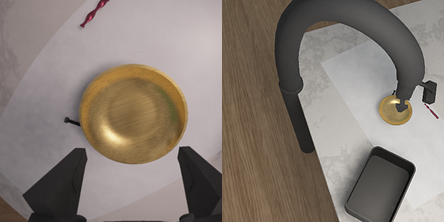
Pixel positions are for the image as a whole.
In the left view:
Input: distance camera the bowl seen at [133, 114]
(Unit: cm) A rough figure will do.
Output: Measured from the camera, the bowl seen at [133, 114] is 19cm away.
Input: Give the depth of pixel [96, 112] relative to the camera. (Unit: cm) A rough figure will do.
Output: Pixel [96, 112] appears at a camera distance of 19cm.
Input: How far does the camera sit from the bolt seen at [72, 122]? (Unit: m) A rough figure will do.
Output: The z-distance from the camera to the bolt seen at [72, 122] is 0.20m.
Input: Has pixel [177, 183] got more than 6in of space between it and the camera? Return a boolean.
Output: true
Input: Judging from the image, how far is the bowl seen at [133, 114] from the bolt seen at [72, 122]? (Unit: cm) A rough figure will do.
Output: Going straight from the bowl seen at [133, 114] to the bolt seen at [72, 122] covers 8cm.
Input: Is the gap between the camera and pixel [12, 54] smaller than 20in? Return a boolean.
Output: true
